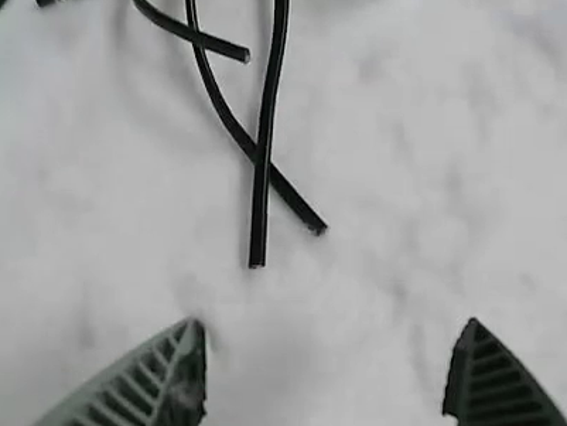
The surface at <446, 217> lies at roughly 19 cm from the camera.
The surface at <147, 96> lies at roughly 19 cm from the camera.
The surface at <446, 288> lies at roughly 18 cm from the camera.
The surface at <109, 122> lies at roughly 19 cm from the camera.
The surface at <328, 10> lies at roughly 21 cm from the camera.
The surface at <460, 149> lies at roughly 20 cm from the camera.
